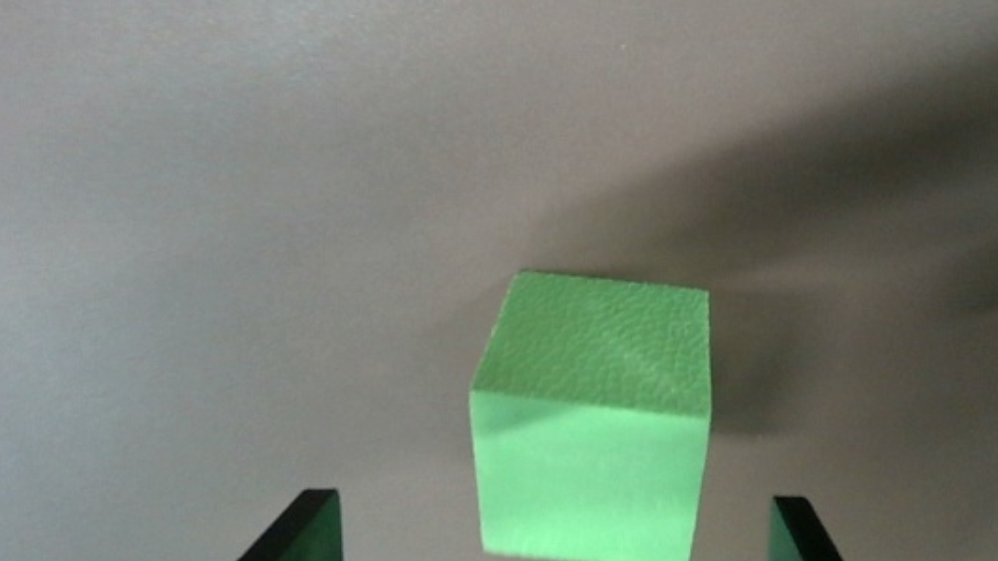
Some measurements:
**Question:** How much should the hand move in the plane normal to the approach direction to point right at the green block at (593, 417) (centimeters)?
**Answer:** 0.8 centimeters right and 2.0 centimeters up

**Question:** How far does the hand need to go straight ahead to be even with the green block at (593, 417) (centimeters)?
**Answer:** 2.1 centimeters

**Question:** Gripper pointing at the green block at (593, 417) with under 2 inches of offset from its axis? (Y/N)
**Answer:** Y

